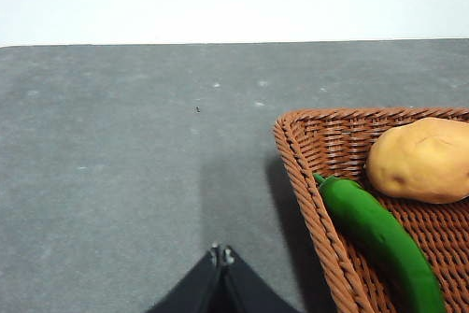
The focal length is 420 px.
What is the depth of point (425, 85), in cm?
58.7
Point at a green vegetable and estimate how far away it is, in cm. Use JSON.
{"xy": [388, 248], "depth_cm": 25.4}
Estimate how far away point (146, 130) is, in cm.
45.9
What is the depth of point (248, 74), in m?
0.615
